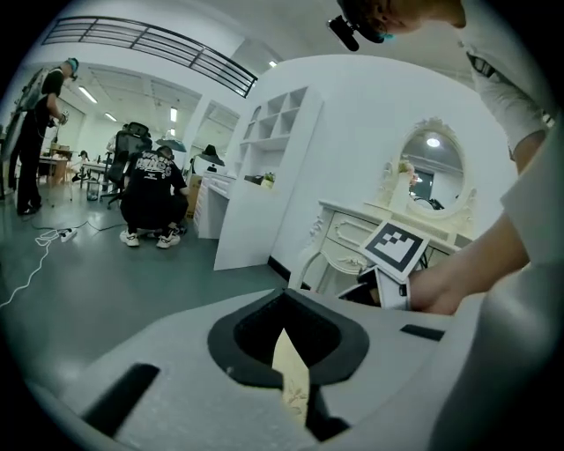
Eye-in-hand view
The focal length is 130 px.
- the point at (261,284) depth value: 103 cm
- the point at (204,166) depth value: 195 cm
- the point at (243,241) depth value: 109 cm
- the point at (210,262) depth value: 105 cm
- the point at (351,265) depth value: 47 cm
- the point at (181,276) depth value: 77 cm
